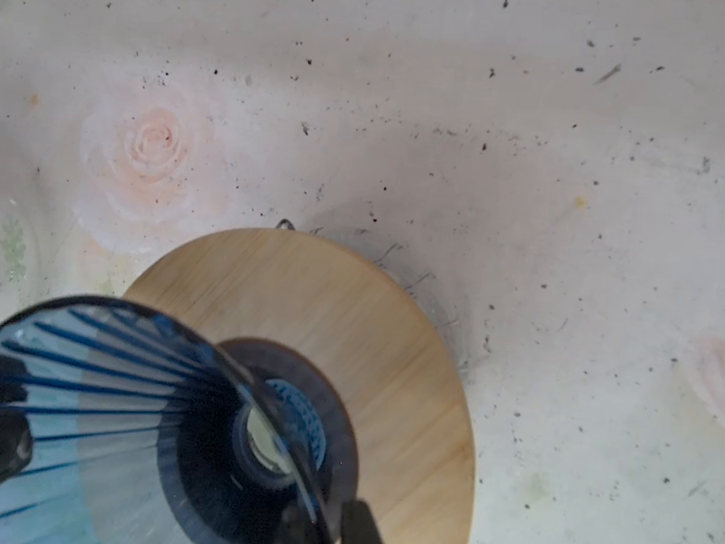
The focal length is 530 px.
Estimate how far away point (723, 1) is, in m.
0.21
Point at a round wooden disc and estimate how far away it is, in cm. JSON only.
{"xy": [280, 287], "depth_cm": 14.6}
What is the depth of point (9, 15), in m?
0.32
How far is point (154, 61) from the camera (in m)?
0.29
